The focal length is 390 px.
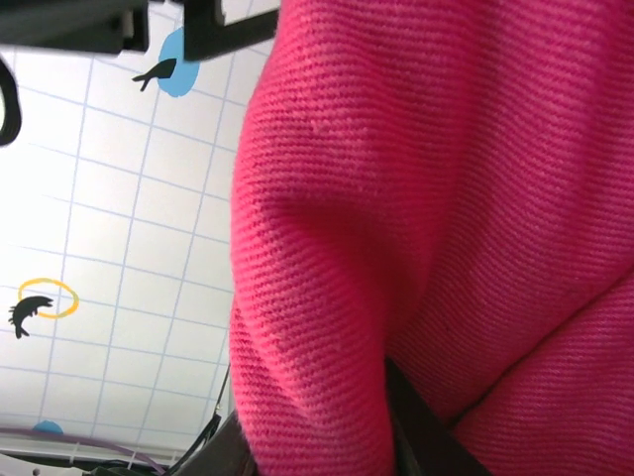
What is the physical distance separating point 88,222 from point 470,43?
599mm

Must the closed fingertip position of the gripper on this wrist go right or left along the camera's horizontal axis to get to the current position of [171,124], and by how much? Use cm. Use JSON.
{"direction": "left", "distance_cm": 20.3}

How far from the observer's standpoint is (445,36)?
0.06 metres

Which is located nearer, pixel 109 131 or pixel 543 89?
pixel 543 89

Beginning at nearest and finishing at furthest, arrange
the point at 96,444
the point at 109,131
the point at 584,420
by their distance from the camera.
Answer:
the point at 584,420 → the point at 109,131 → the point at 96,444

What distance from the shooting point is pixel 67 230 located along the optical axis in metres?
0.55

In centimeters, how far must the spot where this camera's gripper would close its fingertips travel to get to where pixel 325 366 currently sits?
4.0

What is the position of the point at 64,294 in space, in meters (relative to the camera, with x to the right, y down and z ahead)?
(-0.383, 0.082, 0.576)

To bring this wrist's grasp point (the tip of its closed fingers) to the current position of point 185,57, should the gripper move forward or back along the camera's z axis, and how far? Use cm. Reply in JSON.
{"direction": "forward", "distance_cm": 6.7}

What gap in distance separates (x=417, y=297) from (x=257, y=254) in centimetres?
3.4

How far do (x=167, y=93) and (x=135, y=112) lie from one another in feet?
0.16

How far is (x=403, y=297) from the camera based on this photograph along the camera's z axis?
7.5 centimetres

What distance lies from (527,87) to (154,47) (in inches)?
20.90

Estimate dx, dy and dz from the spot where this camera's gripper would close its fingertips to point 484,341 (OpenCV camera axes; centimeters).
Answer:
(3.2, -1.3, -1.4)

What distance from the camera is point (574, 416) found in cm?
8.1

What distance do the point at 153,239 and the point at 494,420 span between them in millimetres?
566

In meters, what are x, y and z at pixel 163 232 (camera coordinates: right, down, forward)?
(-0.231, -0.010, 0.569)

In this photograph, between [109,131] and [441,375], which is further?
[109,131]

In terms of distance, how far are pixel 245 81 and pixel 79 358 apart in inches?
19.74

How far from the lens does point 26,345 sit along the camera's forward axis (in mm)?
596

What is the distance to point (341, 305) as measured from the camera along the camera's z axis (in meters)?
0.06

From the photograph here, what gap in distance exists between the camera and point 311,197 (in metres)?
0.06

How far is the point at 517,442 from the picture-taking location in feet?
0.27

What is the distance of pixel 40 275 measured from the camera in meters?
0.56

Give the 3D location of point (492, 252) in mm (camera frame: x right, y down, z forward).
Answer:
(34, 3, 77)

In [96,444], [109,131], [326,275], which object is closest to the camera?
[326,275]
